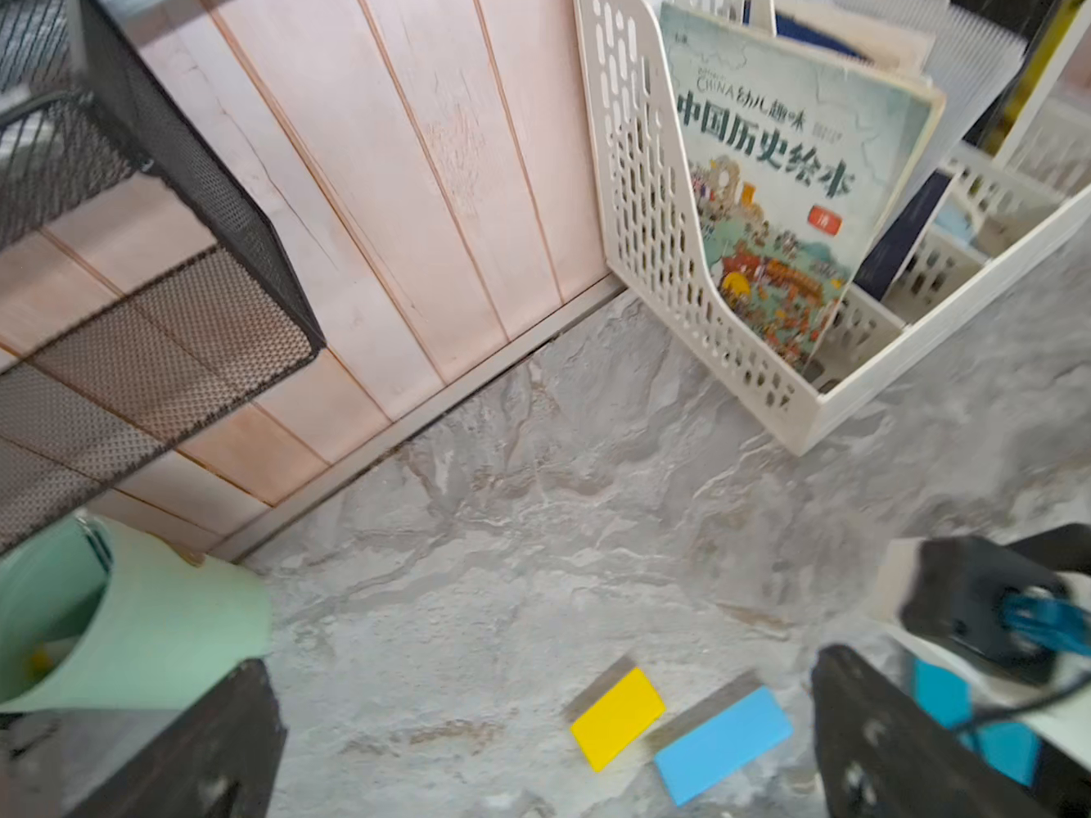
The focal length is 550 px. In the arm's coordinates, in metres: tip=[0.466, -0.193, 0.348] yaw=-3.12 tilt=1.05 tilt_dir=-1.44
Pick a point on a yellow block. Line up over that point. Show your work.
Yellow block: pixel (627, 709)
Going straight down, the gripper lands at: (641, 719)
Error right in the image ≈ -0.009 m
Error up in the image ≈ 0.005 m
Image right, in the arm's axes = (cos(yaw), sin(yaw)) = (cos(-3.12), sin(-3.12)) = (-1.000, -0.022)
Image up, in the arm's axes = (-sin(yaw), cos(yaw)) = (0.022, -1.000)
Move = error right * image right + error up * image up = -0.009 * (-1.000, -0.022) + 0.005 * (0.022, -1.000) = (0.009, -0.005) m
New position = tip + move = (0.466, -0.193) + (0.009, -0.005) = (0.475, -0.198) m
Distance to move = sqrt(0.009^2 + (-0.005)^2) = 0.010 m
Lined up already (within 0.02 m)? 0.010 < 0.02, so yes
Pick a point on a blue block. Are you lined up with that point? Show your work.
Blue block: pixel (752, 723)
Going straight down, the gripper lands at: (641, 719)
Error right in the image ≈ 0.070 m
Error up in the image ≈ -0.004 m
Image right, in the arm's axes = (cos(yaw), sin(yaw)) = (cos(-3.12), sin(-3.12)) = (-1.000, -0.022)
Image up, in the arm's axes = (-sin(yaw), cos(yaw)) = (0.022, -1.000)
Move = error right * image right + error up * image up = 0.070 * (-1.000, -0.022) + (-0.004) * (0.022, -1.000) = (-0.070, 0.002) m
New position = tip + move = (0.466, -0.193) + (-0.070, 0.002) = (0.396, -0.191) m
Distance to move = sqrt((-0.070)^2 + 0.002^2) = 0.070 m
Lined up (within 0.02 m)? 0.070 >= 0.02, so no
